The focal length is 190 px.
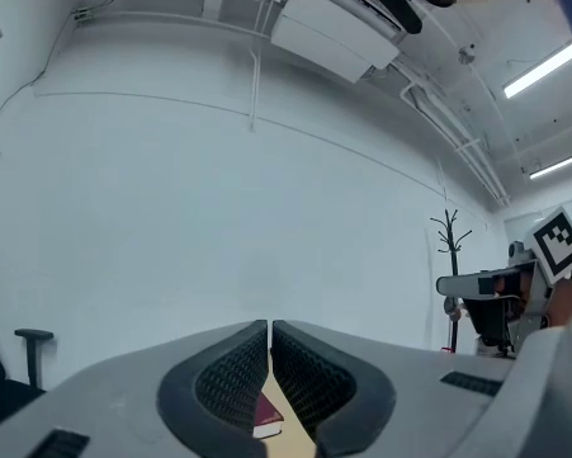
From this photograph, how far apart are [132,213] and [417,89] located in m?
2.66

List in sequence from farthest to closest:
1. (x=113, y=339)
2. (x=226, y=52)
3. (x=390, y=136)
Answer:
(x=390, y=136) → (x=226, y=52) → (x=113, y=339)

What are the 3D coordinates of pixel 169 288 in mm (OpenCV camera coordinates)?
(-504, 264, 725)

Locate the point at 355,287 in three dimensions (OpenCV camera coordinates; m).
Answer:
(0.446, 0.368, 1.171)

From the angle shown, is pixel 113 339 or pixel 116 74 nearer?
pixel 113 339

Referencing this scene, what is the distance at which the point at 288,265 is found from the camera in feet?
3.28

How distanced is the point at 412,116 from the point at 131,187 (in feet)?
10.98

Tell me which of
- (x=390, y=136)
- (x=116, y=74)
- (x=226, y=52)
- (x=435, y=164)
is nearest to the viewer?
(x=116, y=74)

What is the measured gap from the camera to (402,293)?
137.9 centimetres

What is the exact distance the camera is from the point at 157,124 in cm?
83.8

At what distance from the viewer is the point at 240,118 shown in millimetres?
1075

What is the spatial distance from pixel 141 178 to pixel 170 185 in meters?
0.15

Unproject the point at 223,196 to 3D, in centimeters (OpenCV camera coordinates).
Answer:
(-31.2, -16.8, 92.5)

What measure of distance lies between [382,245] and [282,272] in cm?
83.7

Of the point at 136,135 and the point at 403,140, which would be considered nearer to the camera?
the point at 136,135

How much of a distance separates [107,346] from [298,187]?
1.28 meters

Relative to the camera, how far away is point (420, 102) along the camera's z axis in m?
1.56

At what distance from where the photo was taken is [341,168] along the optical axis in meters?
1.35

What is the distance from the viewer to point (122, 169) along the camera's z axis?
71.9cm

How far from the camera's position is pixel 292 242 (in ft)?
3.40

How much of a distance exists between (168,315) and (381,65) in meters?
2.31

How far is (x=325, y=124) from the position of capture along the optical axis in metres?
1.40

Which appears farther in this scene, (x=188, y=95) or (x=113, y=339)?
(x=188, y=95)
